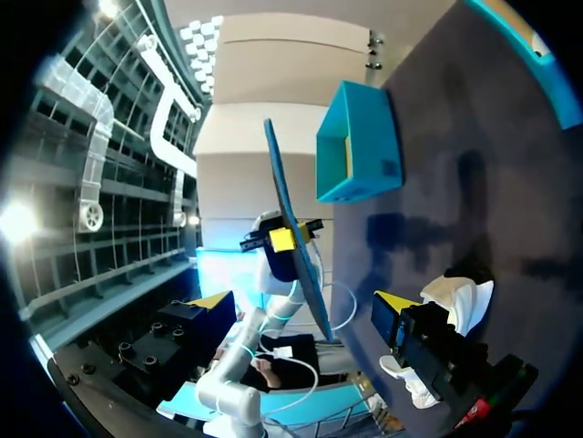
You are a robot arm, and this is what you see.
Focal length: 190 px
The depth of pixel (x=167, y=127) is 13.7ft.
In the comparison between pixel (x=189, y=286) and pixel (x=154, y=294), the closer to the camera is pixel (x=154, y=294).
Of pixel (x=151, y=246) and pixel (x=312, y=325), the more distant from the viewpoint is pixel (x=151, y=246).
When pixel (x=468, y=224) and pixel (x=147, y=269) are compared by distance to the camera, the closer is pixel (x=468, y=224).
The straight-line distance between pixel (x=189, y=286) and pixel (x=167, y=127) is 18.3ft.
